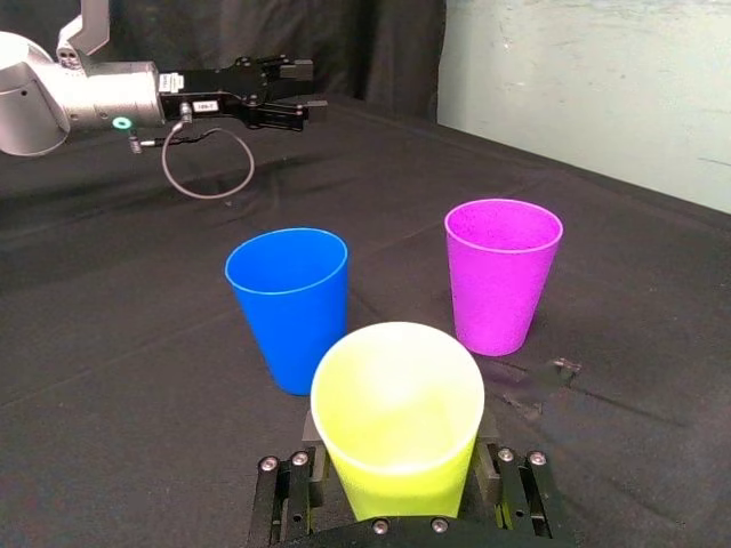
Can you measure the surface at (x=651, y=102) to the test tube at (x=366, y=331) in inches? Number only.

No test tube visible

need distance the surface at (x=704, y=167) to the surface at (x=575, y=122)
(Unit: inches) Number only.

8.7

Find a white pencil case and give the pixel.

Not in this picture

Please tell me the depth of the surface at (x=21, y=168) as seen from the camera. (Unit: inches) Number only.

24.9

